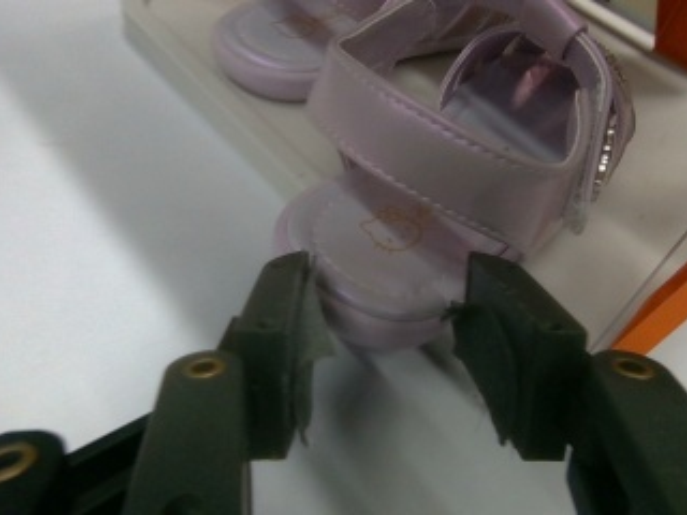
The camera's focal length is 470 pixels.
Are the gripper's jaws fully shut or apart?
Apart

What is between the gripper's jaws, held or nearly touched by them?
The end of a sandal

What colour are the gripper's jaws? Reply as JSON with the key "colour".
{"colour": "black"}

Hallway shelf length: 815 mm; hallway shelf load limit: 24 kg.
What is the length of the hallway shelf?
815 mm

distance the lilac strapped sandal @ (x=449, y=162) and pixel (x=196, y=213)
Report lengths in cm.
~8.4 cm

